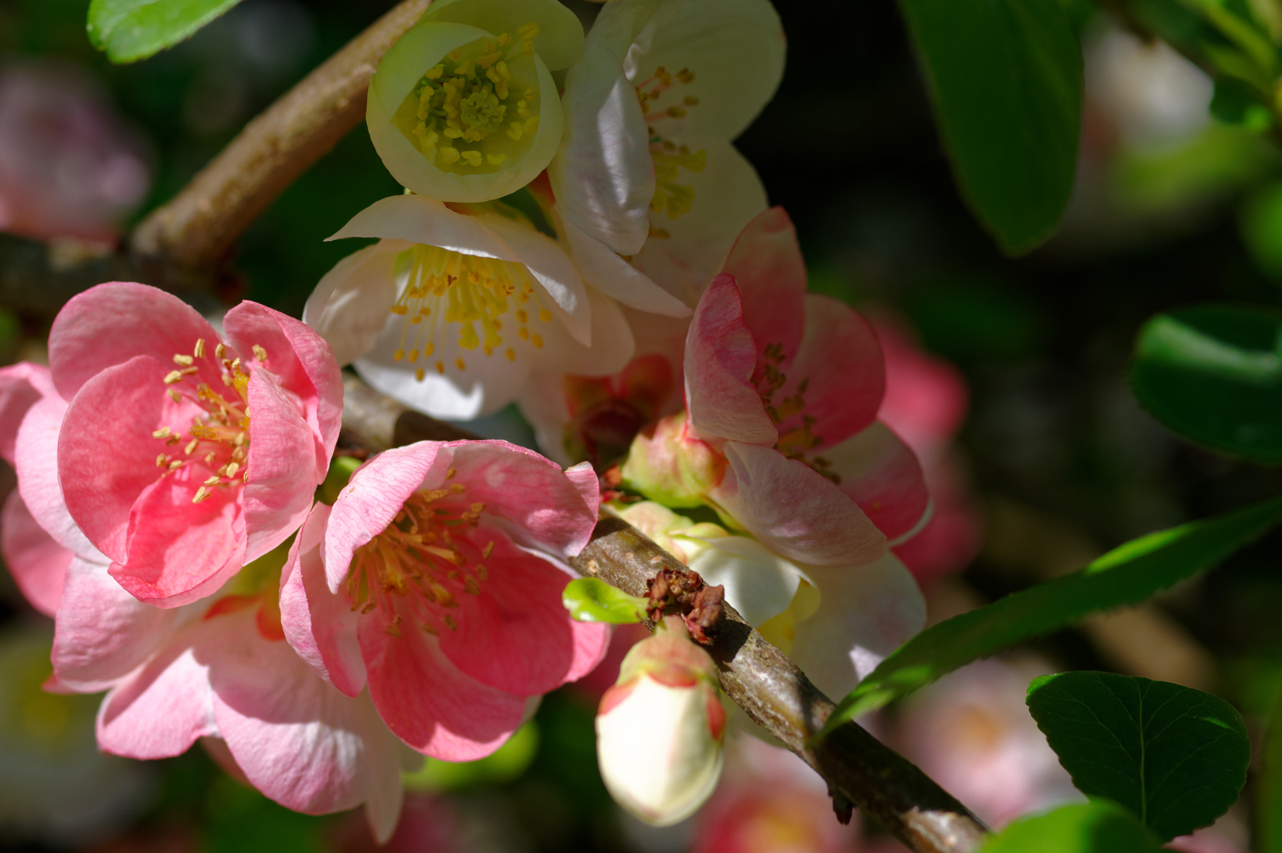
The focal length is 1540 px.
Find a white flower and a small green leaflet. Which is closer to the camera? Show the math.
White flower: pixel (459, 308), depth ≈ 19.9 cm
Small green leaflet: pixel (1143, 744), depth ≈ 15.9 cm
Depths: 15.9 < 19.9
Answer: small green leaflet
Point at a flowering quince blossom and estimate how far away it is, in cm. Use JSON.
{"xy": [785, 416], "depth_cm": 19.4}
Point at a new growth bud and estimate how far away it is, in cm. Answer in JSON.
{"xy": [663, 729], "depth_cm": 15.5}
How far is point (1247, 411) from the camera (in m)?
0.215
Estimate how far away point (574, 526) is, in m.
0.168
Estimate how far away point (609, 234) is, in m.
0.169
